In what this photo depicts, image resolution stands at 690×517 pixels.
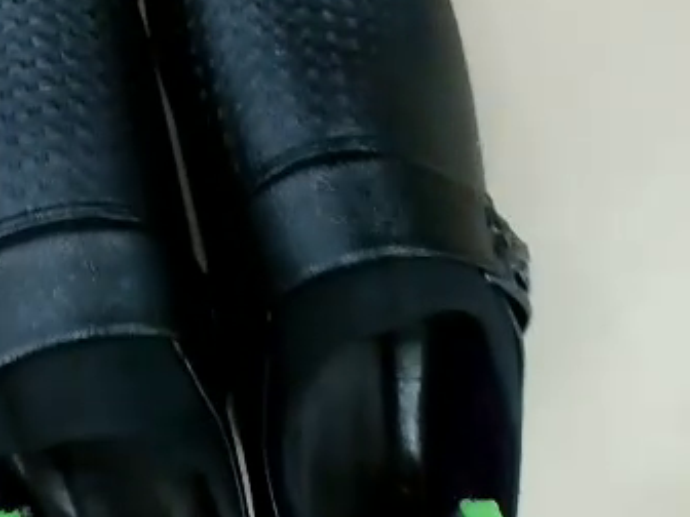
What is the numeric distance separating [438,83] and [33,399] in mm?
114

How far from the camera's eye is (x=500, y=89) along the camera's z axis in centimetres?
24.3

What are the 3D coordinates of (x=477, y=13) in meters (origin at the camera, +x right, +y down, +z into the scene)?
(0.045, -0.081, 0.235)

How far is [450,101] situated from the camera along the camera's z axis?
175 millimetres

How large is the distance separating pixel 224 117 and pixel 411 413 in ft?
0.244

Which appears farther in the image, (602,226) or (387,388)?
(602,226)

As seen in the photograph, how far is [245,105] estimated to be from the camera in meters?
0.157

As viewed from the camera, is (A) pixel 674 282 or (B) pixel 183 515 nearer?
(B) pixel 183 515

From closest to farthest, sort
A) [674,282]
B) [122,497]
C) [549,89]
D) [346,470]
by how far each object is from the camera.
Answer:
1. [122,497]
2. [346,470]
3. [549,89]
4. [674,282]

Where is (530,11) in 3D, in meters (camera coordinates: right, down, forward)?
(0.065, -0.084, 0.241)

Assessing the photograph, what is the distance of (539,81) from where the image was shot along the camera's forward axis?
247 mm

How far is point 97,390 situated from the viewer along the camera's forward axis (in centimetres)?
12.4

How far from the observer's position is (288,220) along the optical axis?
0.150 m

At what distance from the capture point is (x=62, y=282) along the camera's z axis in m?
0.129

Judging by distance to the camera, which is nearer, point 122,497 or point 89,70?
point 122,497

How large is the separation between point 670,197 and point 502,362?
0.160m

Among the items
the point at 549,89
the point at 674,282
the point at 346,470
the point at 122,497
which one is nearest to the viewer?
the point at 122,497

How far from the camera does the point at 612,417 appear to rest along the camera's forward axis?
0.292 metres

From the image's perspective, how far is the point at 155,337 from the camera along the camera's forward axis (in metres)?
0.133

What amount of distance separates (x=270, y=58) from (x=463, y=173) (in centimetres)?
5.0

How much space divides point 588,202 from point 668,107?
0.052m

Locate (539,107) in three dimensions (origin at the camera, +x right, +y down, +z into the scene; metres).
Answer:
(0.068, -0.052, 0.249)

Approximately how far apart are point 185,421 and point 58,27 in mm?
89
